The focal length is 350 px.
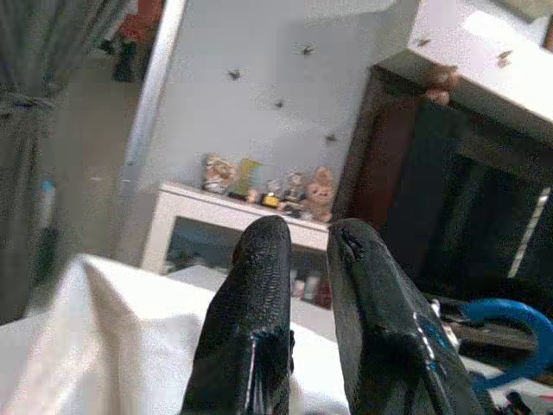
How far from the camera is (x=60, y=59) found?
1030 mm

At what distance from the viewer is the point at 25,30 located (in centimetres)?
96.7

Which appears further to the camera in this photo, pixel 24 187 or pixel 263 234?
pixel 24 187

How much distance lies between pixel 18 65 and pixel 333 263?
1237 millimetres

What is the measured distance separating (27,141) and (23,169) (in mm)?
83

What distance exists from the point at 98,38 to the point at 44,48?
15.0 centimetres

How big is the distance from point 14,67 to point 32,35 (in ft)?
0.337

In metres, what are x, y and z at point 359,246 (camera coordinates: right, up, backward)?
(0.017, -0.008, -0.075)

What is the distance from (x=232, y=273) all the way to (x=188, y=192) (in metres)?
0.926

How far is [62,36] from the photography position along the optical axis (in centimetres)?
102.5

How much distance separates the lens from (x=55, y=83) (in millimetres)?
1033

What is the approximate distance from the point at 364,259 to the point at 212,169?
4.069 ft

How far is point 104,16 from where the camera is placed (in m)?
1.057

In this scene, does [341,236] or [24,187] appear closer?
[341,236]

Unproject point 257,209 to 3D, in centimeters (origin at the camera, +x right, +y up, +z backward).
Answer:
(-5.8, -0.4, -102.1)

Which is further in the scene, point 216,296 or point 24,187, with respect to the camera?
point 24,187

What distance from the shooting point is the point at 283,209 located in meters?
1.167

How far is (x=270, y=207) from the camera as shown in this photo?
4.164 feet

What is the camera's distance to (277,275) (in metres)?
0.070

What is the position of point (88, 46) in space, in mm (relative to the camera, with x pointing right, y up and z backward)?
(-573, 491, -1057)

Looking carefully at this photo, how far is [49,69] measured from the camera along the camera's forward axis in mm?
1025
